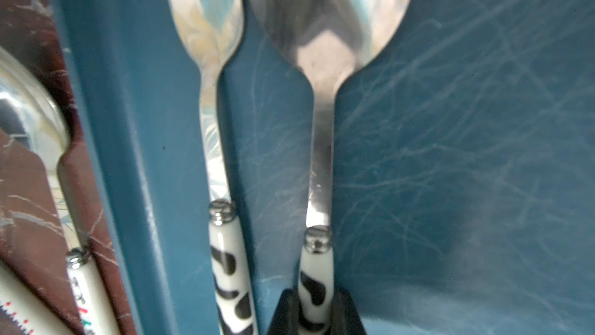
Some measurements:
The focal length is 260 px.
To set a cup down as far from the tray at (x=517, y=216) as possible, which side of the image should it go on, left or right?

left

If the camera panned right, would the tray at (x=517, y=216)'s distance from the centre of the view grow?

no

